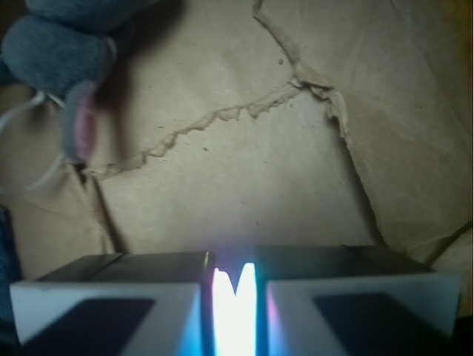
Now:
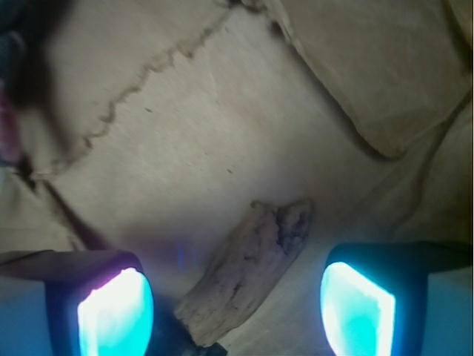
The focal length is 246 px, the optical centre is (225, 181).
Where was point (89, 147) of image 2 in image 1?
[143, 162]
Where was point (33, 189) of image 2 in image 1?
[83, 183]
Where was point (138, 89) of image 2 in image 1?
[202, 129]
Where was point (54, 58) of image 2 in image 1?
[138, 77]
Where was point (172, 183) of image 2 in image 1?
[205, 217]
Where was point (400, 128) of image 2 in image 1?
[410, 233]
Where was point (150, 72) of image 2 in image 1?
[217, 119]
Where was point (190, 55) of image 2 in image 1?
[255, 117]
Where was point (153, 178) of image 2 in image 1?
[190, 207]
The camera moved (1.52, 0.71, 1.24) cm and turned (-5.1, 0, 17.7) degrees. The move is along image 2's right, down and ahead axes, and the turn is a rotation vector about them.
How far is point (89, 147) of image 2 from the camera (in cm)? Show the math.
Match in image 1: (143, 162)
Lens distortion: small
Corrected for the turn = (143, 162) rotated by (5.1, 0, -17.7) degrees = (137, 166)
Shift in x = 137 - 89 = 48 px
Pixels from centre = 137 - 225 = -88 px
Depth = (focal length * move right - pixels from centre * move ahead) / shift = (246 * 1.52 - (-88) * 1.24) / 48 = (373.92 - (-109.12)) / 48 = 483.04 / 48 = 10.1 cm
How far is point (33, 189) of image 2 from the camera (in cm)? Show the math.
Match in image 1: (83, 183)
Lens distortion: too large to triangulate
Depth ≈ 9.1 cm
